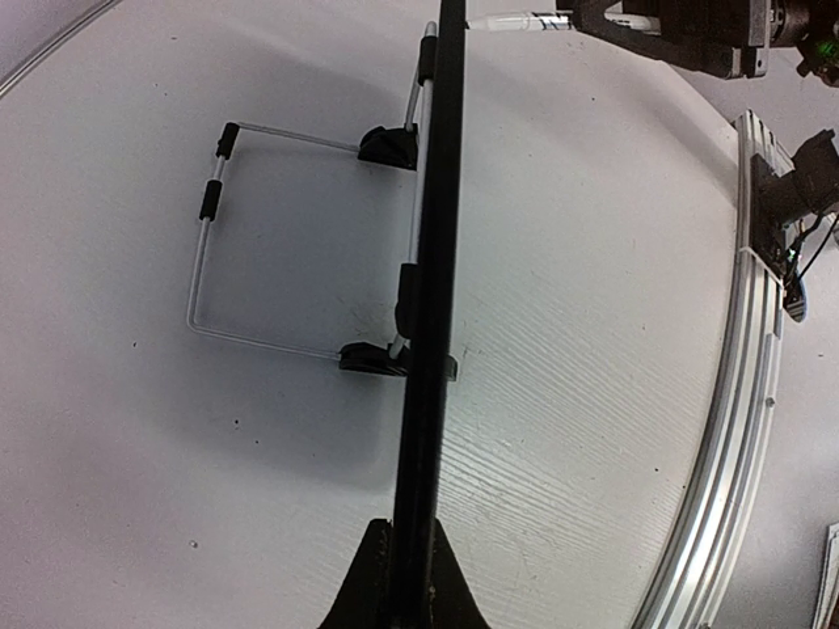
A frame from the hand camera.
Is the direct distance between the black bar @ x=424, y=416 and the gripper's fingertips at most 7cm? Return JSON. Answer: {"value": true}
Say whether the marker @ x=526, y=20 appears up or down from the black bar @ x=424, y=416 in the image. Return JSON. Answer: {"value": "up"}
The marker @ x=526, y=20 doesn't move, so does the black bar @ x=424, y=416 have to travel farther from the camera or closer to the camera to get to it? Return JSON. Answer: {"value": "farther"}
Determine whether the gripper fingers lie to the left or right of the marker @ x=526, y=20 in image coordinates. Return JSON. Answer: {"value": "left"}
